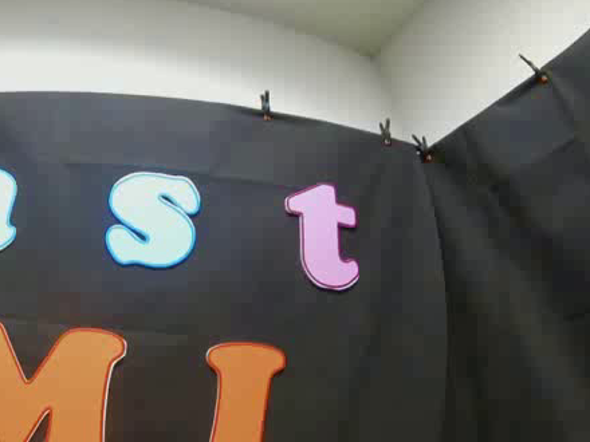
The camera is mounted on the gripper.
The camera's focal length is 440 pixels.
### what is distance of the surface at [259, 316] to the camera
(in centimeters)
85.4 centimeters.

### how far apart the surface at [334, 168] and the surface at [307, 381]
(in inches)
23.4 inches.

